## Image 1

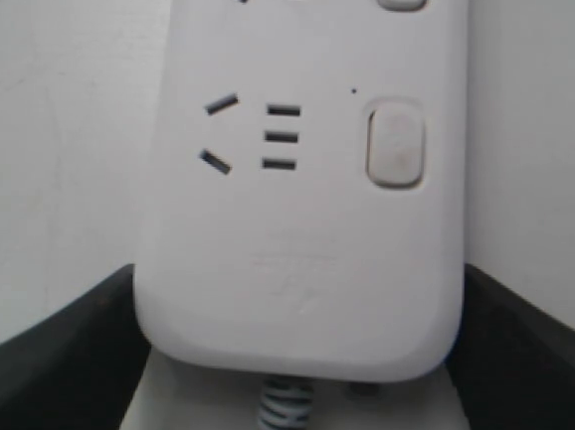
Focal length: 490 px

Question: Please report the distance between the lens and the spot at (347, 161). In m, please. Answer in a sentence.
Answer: Seen from the camera, the spot at (347, 161) lies at a depth of 0.104 m.

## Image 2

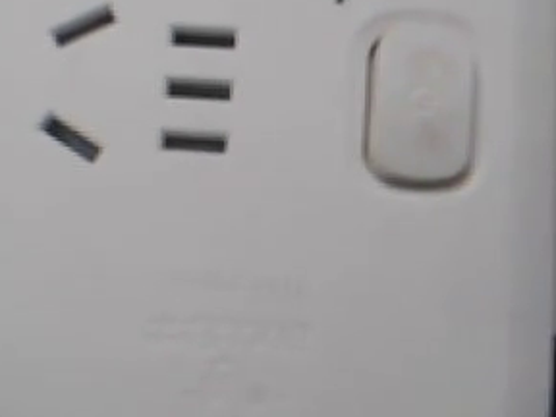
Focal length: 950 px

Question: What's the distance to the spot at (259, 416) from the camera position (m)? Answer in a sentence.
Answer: From where the picture was taken, the spot at (259, 416) is about 0.099 m away.

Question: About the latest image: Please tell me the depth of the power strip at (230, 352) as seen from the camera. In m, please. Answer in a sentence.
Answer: The distance between the lens and the power strip at (230, 352) is 0.100 m.

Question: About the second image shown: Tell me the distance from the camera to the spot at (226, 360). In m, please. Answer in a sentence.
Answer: In camera coordinates, the spot at (226, 360) has a depth of 0.100 m.

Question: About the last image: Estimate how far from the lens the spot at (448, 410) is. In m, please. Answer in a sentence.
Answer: In camera coordinates, the spot at (448, 410) has a depth of 0.099 m.

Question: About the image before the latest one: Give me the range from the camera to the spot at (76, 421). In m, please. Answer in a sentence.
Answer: In camera coordinates, the spot at (76, 421) has a depth of 0.088 m.

